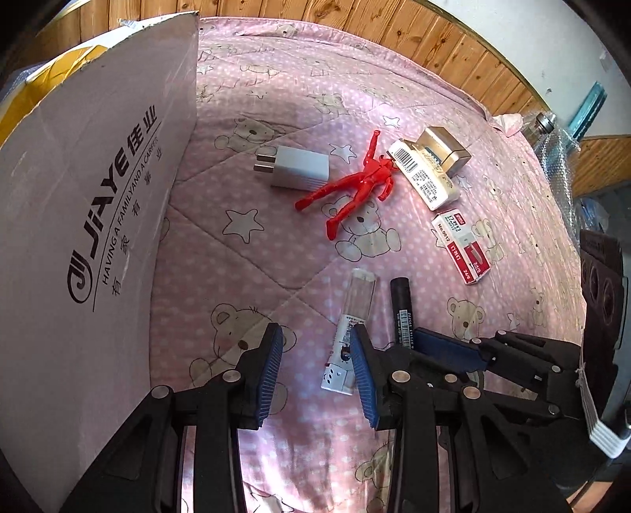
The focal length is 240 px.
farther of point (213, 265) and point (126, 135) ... Point (213, 265).
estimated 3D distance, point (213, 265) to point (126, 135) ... 3.7 inches.
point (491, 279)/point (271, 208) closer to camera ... Point (271, 208).
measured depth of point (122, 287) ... 3.4 inches.
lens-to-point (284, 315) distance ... 5.6 inches.
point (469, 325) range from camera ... 7.0 inches.
